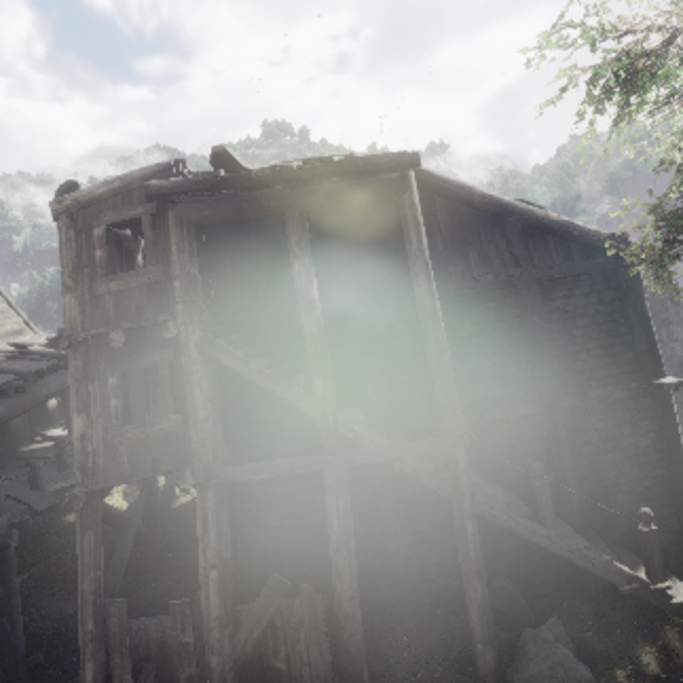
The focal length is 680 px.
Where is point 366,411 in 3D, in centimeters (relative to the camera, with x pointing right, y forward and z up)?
(58, 1527, -145)

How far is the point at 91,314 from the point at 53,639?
7432 millimetres

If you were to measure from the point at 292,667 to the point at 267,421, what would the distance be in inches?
181

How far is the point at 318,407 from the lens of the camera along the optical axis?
13.0m

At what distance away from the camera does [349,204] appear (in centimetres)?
1292

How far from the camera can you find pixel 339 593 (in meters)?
13.1

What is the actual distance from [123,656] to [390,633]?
509 centimetres

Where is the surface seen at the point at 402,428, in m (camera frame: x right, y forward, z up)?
(1.36, 15.20, -1.80)

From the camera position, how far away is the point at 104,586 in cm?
1388

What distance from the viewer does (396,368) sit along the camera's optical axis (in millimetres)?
15216

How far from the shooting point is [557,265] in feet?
49.9

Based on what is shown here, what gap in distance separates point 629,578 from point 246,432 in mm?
8026

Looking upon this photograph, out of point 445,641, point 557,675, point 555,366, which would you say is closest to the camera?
point 557,675

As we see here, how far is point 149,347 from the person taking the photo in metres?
13.1

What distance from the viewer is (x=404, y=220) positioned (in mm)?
12997

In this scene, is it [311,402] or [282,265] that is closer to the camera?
[311,402]

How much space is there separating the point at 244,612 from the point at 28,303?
43.2m

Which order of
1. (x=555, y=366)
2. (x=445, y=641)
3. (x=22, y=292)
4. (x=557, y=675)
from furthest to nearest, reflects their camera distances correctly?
(x=22, y=292) > (x=555, y=366) > (x=445, y=641) > (x=557, y=675)

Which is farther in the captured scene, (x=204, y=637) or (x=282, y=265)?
(x=282, y=265)

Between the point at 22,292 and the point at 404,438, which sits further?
the point at 22,292

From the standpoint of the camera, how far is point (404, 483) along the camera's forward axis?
15311 mm

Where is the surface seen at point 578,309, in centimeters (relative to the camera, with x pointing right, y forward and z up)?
(539, 1533, 78)

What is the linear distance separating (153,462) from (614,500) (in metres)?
9.89
